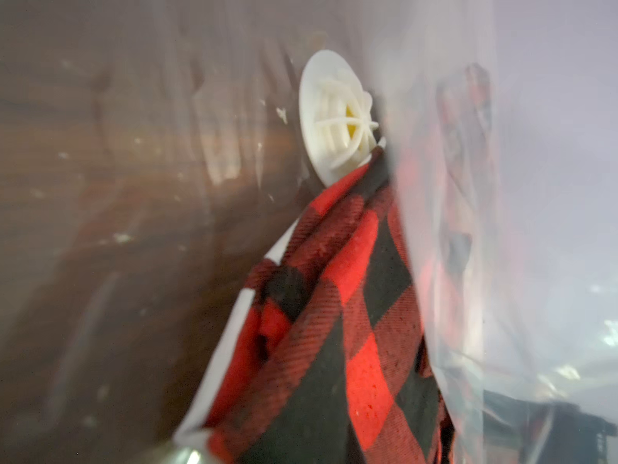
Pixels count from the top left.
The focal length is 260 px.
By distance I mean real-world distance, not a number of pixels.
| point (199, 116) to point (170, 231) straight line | 32 mm |
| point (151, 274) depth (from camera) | 66 mm |
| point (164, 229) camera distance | 69 mm |
